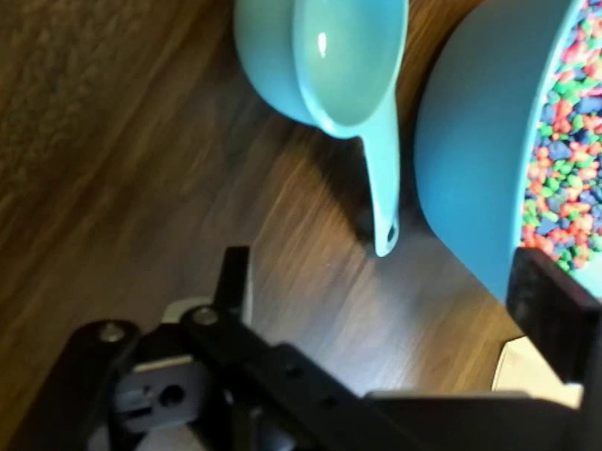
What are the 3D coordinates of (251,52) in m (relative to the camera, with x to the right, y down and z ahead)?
(-0.014, -0.047, 0.148)

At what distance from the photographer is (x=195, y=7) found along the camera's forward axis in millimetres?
154

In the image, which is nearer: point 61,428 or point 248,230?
point 61,428

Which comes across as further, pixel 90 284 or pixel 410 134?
pixel 410 134

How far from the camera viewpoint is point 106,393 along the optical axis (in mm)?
93

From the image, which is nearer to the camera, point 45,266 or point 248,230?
point 45,266

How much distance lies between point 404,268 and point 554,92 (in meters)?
0.102

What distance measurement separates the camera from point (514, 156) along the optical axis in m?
0.176

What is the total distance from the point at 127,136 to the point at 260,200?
2.17 inches

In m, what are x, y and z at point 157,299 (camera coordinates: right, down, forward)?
(-0.046, 0.023, 0.173)

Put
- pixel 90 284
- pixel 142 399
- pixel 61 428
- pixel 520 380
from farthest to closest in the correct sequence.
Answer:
pixel 520 380, pixel 90 284, pixel 142 399, pixel 61 428

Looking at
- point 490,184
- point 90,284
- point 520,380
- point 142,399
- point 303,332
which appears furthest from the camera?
point 520,380

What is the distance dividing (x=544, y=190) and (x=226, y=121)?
182 mm

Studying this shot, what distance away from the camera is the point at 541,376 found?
356mm

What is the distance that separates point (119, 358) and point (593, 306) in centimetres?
10.5

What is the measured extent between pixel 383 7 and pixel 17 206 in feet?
0.398

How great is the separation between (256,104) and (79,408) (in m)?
0.116

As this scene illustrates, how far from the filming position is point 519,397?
98 millimetres

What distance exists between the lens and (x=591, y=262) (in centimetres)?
29.0

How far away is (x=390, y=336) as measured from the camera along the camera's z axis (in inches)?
10.81

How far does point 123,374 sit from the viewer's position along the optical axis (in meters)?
0.101

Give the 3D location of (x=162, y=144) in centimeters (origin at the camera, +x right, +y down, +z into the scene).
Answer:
(-4.1, -2.4, 15.9)

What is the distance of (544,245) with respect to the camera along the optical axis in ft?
0.884
